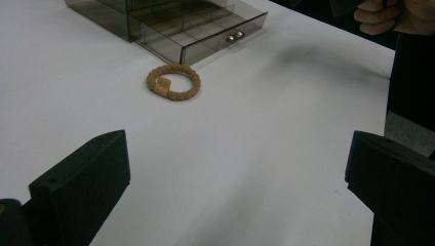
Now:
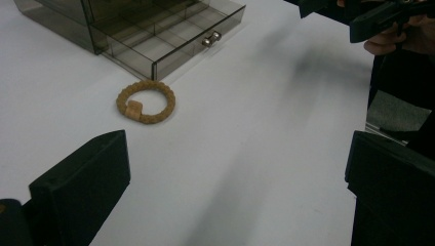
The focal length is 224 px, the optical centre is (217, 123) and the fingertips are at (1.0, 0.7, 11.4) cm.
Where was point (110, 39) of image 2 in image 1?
[143, 26]
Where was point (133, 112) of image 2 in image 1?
[162, 87]
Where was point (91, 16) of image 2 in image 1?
[131, 5]
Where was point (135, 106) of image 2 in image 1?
[165, 82]
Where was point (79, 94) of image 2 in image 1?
[112, 71]
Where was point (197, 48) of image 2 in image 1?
[221, 45]
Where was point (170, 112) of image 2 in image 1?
[196, 92]
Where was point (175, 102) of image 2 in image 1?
[200, 85]
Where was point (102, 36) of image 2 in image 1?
[137, 24]
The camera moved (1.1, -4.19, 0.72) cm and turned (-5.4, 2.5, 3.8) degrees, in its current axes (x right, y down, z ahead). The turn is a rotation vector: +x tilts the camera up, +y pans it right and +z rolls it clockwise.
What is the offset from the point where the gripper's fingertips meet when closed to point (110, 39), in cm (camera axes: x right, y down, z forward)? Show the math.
Match in image 1: (143, 26)
Lens distortion: small
Corrected for the turn = (143, 26) rotated by (5.4, -2.5, -3.8) degrees = (121, 4)
Parallax in y = 4 - 39 = -35 px
Pixels from centre = 4 - 123 = -119 px
Depth = (focal length * move down - pixels from centre * move ahead) / parallax = (224 * (-4.19) - (-119) * 0.72) / (-35) = (-938.56 - (-85.68)) / (-35) = -852.88 / (-35) = 24.4 cm
Right of the camera ~ -11.8 cm
Down from the camera ~ -9.2 cm
From the fingertips = (right, down, depth) - fingertips = (-11.8, -9.2, 24.4) - (1.0, 0.7, 11.4) = (-12.8, -9.9, 13.0) cm
Would the fingertips close on that exact spot? no
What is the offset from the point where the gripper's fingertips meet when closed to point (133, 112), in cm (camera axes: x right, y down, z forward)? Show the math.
Match in image 1: (162, 87)
Lens distortion: small
Corrected for the turn = (162, 87) rotated by (5.4, -2.5, -3.8) degrees = (147, 69)
Parallax in y = 69 - 112 = -43 px
Pixels from centre = 69 - 123 = -54 px
Depth = (focal length * move down - pixels from centre * move ahead) / parallax = (224 * (-4.19) - (-54) * 0.72) / (-43) = (-938.56 - (-38.88)) / (-43) = -899.68 / (-43) = 20.9 cm
Right of the camera = (x - centre x) * depth / focal length = (133 - 217) * 20.9 / 224 = -7.8 cm
Down from the camera = (y - centre y) * depth / focal length = (112 - 123) * 20.9 / 224 = -1.0 cm
From the fingertips = (right, down, depth) - fingertips = (-7.8, -1.0, 20.9) - (1.0, 0.7, 11.4) = (-8.8, -1.7, 9.5) cm
Would the fingertips close on that exact spot? no
